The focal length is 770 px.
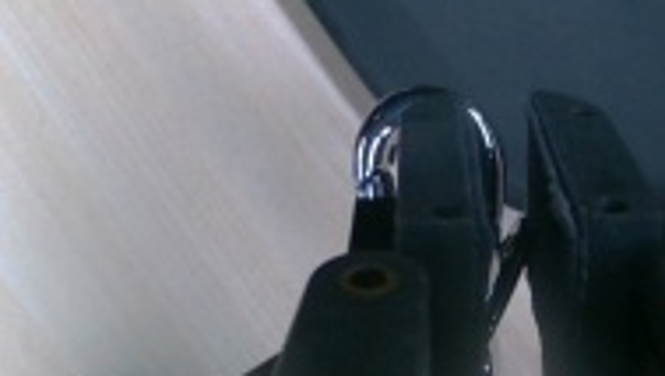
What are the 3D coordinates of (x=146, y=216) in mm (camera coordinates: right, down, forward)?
(-46, 7, 201)

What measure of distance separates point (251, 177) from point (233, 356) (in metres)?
0.05

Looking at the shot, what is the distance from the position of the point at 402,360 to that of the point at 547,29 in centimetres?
14.3

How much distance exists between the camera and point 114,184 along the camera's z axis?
7.88 inches

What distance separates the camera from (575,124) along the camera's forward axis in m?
0.10

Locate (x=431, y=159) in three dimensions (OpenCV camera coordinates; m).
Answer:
(0.012, -0.003, 0.092)

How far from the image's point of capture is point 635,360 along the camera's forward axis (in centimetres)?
7.7

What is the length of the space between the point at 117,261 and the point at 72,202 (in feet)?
0.06

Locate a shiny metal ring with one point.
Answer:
[385, 142]

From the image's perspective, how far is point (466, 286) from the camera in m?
0.08

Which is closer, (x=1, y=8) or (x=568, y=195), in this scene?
(x=568, y=195)

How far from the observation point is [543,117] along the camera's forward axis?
0.326 feet

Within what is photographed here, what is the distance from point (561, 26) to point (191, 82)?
9.4 centimetres

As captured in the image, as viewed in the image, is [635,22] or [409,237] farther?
[635,22]

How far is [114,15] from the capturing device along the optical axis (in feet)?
0.64

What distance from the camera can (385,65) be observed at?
19.0 cm

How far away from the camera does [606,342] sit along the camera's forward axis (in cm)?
7.7
